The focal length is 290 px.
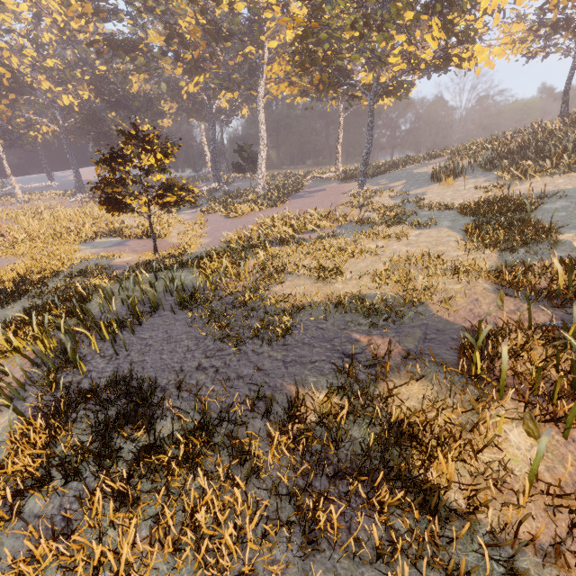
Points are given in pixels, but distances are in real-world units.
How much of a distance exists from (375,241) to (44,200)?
72.5 meters

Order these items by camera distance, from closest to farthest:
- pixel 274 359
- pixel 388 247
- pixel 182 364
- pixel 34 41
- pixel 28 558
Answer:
1. pixel 28 558
2. pixel 274 359
3. pixel 182 364
4. pixel 388 247
5. pixel 34 41

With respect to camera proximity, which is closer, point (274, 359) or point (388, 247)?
point (274, 359)

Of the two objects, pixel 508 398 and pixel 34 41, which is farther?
pixel 34 41

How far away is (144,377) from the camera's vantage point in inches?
273

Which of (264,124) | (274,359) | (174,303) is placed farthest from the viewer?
(264,124)

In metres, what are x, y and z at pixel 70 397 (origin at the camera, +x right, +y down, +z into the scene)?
(-4.96, 2.49, 6.57)

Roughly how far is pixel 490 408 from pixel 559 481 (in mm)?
1119

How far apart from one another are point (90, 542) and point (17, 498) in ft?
6.21

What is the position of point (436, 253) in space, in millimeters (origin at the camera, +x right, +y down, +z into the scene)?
(5345, -1251, 10398)

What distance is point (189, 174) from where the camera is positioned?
245ft

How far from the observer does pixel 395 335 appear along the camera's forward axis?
662 centimetres

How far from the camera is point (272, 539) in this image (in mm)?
3516

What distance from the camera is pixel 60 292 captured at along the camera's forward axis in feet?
45.4

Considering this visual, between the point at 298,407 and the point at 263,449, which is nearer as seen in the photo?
the point at 263,449

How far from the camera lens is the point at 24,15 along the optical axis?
45.5m

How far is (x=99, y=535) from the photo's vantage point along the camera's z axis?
3.87 meters

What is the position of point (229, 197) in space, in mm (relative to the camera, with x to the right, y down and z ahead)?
(-7618, -11689, 37219)

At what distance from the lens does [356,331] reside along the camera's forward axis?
706 cm

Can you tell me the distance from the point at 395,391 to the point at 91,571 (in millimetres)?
4806

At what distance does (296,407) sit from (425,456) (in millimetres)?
2117

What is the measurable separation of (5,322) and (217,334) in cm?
1074

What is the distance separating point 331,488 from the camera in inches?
154
